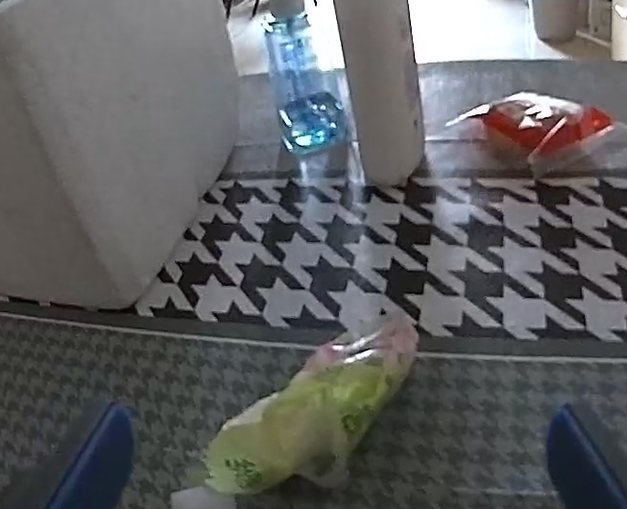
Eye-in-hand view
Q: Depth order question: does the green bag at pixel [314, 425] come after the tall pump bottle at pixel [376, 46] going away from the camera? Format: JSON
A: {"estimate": false}
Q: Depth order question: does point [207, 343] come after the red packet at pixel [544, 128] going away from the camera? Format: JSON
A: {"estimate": false}
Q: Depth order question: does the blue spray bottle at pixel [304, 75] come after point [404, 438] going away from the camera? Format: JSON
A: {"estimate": true}
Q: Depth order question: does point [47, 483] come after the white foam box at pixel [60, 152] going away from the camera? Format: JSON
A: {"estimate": false}
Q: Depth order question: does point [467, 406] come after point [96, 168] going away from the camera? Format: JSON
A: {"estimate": false}
